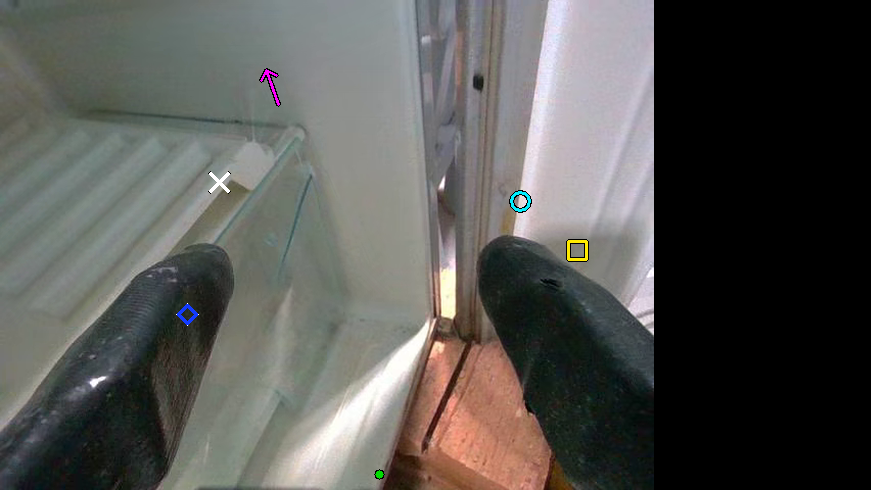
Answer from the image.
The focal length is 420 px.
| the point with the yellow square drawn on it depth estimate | 251 millimetres. |
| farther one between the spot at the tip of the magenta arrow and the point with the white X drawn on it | The spot at the tip of the magenta arrow. |
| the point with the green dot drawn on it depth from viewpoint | 321 millimetres. |
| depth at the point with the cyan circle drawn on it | 259 millimetres. |
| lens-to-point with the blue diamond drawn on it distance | 72 millimetres. |
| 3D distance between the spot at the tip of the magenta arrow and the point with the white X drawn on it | 81 millimetres. |
